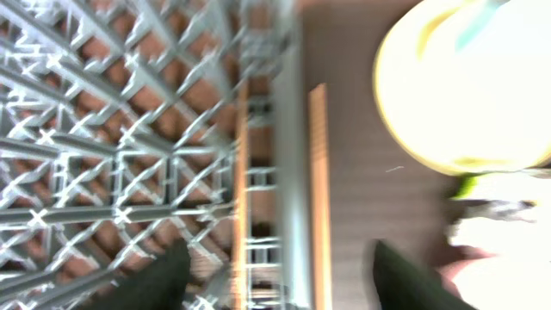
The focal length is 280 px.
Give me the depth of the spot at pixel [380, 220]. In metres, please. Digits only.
0.269
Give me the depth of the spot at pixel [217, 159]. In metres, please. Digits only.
0.259
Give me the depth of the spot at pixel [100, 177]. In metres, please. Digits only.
0.259
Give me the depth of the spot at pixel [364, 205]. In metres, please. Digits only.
0.270
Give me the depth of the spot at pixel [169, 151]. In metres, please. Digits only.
0.245
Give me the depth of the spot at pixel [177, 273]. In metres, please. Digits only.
0.087
